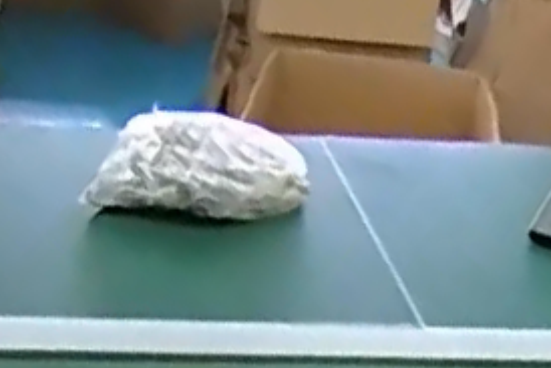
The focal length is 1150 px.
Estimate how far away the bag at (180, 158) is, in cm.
105.9
